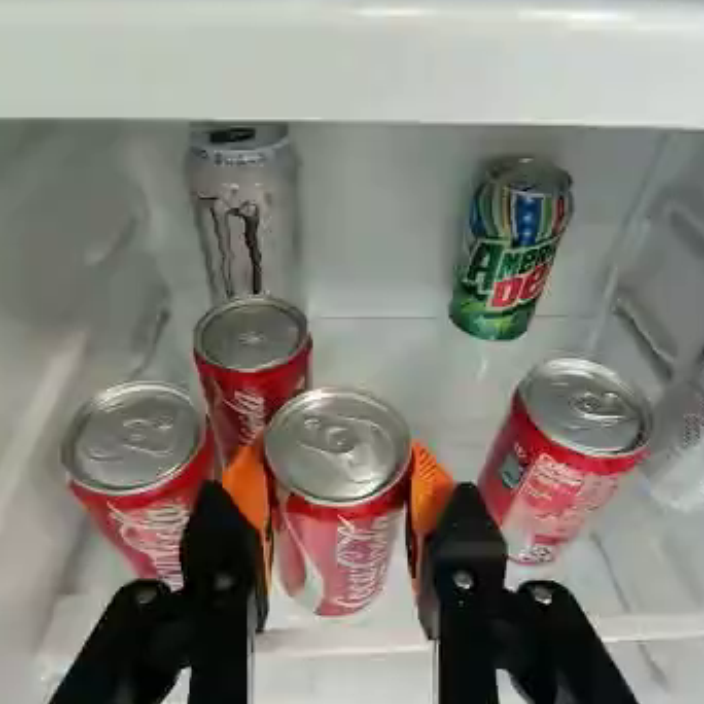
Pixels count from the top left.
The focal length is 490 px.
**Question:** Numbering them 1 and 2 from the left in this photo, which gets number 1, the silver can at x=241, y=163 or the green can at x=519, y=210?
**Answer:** the silver can

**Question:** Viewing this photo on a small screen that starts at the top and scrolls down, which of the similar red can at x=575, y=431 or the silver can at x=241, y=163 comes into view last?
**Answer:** the similar red can

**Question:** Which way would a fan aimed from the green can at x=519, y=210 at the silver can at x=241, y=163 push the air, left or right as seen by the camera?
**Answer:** left

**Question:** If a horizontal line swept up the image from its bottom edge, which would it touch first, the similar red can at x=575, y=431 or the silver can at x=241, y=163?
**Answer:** the similar red can

